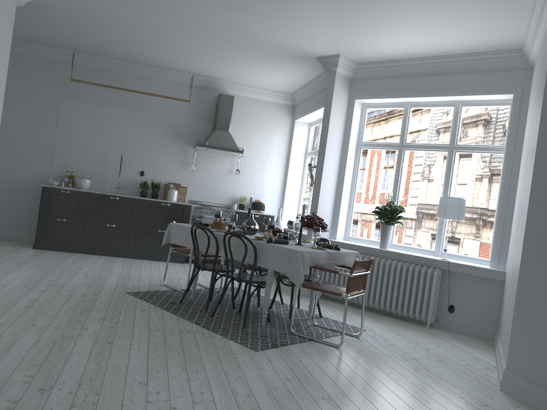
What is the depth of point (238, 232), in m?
5.098
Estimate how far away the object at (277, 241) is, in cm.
473.2
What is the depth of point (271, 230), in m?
4.901
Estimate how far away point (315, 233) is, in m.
4.869
